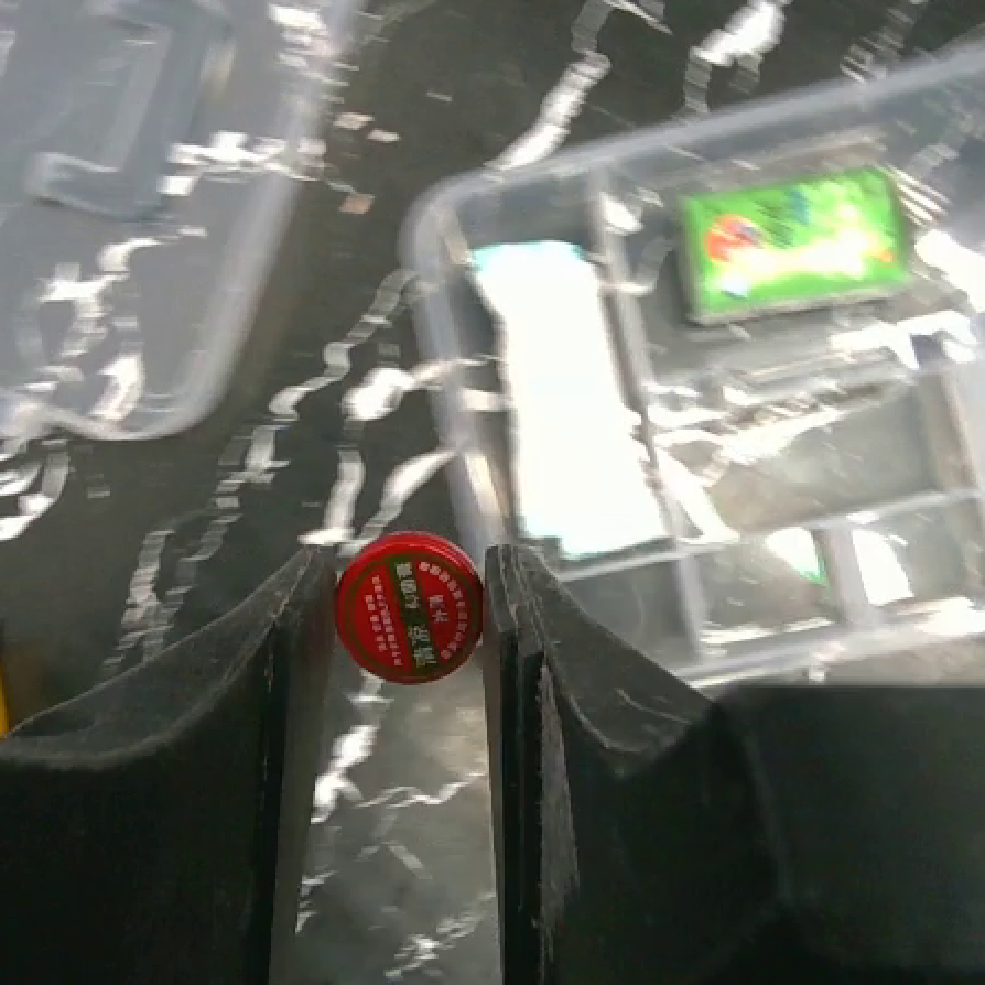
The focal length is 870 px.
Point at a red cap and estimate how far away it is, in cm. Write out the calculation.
Pixel: (408, 600)
Edge pixels: (408, 532), (408, 682)
Size in the image = 682 - 532 = 150 px
Actual size ~ 2.5 cm
Depth = focal length * actual size / size in the image = 870 * 2.5 / 150 = 14.5 cm
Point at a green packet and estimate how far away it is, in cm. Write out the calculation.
Pixel: (816, 241)
Edge pixels: (683, 263), (905, 227)
Size in the image = sqrt((905 - 683)**2 + (263 - 227)**2) = 225 px
Actual size ~ 6.0 cm
Depth = focal length * actual size / size in the image = 870 * 6.0 / 225 = 23.2 cm
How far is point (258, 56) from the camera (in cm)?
29.2
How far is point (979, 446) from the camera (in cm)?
25.2
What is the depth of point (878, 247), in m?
0.24
